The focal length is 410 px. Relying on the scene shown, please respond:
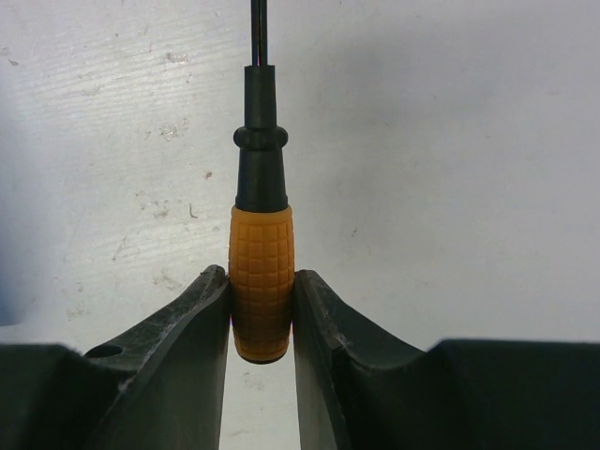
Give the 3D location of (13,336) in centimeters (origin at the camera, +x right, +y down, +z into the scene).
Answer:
(-21.5, 8.4, 28.8)

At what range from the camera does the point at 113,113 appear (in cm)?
24.3

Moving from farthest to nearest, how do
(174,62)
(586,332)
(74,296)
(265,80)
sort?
1. (586,332)
2. (74,296)
3. (174,62)
4. (265,80)

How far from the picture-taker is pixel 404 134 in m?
0.265

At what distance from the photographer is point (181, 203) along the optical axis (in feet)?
0.874

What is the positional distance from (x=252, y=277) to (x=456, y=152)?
0.197 metres

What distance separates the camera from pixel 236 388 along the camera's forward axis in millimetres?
321

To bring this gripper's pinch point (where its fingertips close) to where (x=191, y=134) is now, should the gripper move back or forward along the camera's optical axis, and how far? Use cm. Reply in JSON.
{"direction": "forward", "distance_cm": 10.3}

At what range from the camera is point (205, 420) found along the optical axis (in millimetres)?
87

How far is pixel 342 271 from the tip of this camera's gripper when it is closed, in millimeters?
153

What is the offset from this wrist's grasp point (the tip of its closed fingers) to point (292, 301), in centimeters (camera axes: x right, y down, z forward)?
(1.2, 0.7, -1.4)

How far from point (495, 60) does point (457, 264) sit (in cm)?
13.7

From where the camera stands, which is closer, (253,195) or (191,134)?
(253,195)

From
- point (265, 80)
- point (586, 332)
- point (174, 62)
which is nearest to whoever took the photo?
point (265, 80)

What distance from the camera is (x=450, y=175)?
27.8 cm

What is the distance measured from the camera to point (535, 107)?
26.8cm

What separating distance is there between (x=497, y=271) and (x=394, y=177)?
0.108m

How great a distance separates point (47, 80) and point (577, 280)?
38.9 cm

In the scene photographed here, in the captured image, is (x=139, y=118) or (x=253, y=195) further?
(x=139, y=118)

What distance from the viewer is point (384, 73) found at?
251 millimetres

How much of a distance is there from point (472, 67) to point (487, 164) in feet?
0.208

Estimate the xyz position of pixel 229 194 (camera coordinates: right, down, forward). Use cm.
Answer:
(-4.7, -2.0, 26.7)

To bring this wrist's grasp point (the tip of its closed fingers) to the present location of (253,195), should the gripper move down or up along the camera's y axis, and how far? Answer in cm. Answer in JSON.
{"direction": "up", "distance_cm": 2.7}

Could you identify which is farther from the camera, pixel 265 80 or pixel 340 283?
pixel 340 283

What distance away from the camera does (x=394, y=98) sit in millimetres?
257

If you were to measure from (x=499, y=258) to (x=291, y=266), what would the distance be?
0.735 feet

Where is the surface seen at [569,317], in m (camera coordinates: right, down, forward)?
(0.206, 0.071, 0.326)
